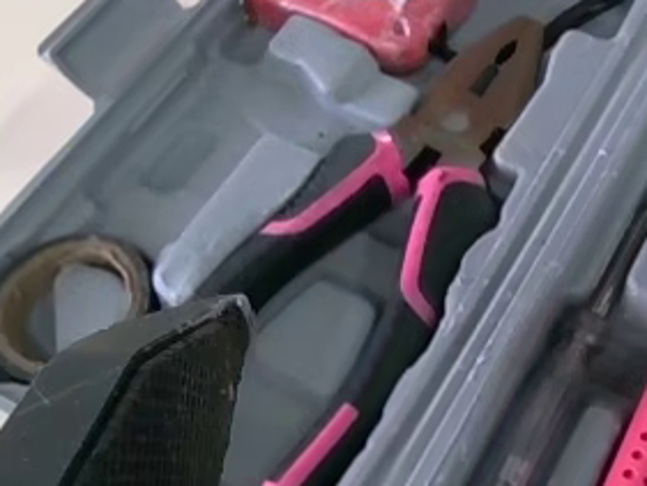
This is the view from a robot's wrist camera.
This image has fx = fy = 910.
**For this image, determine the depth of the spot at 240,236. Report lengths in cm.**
24.0 cm.

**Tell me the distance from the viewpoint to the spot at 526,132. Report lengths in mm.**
242 mm.

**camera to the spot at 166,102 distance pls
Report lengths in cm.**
27.4 cm.

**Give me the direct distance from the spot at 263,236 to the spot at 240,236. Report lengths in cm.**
0.6 cm.

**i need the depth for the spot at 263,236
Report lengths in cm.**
23.8 cm.

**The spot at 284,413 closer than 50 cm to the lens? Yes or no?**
Yes.

